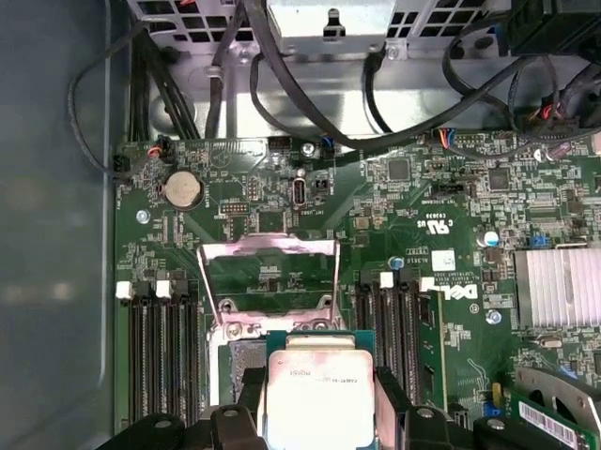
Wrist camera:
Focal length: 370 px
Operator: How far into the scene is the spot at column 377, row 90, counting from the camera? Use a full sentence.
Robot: The camera sees the spot at column 377, row 90 at a depth of 231mm.
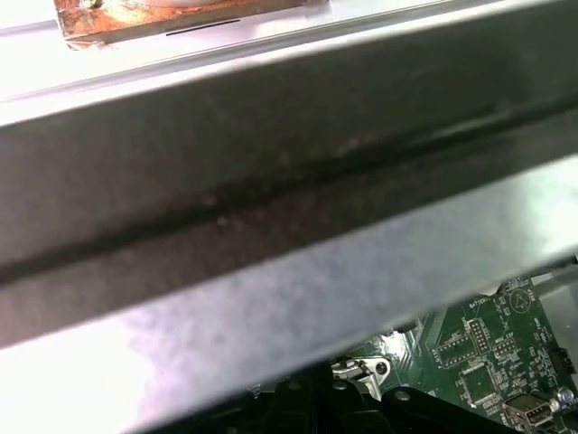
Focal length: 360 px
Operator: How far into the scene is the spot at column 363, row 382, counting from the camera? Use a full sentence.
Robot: The camera sees the spot at column 363, row 382 at a depth of 161mm.
